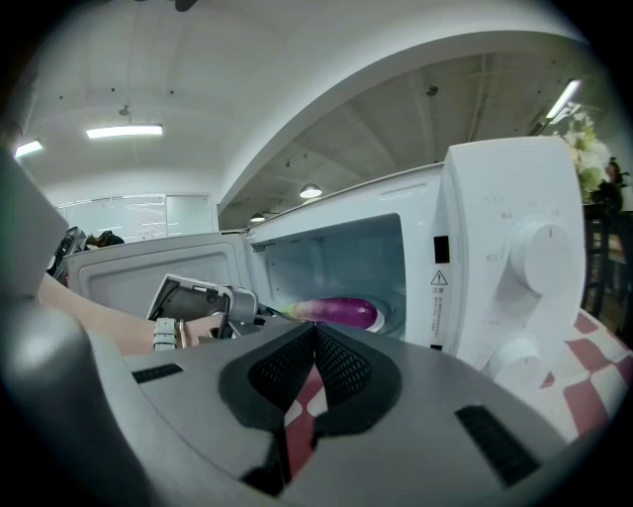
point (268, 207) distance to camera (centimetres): 551
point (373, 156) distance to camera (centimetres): 375
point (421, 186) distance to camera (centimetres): 10
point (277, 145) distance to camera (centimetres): 149
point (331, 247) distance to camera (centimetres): 48
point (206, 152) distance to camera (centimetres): 247
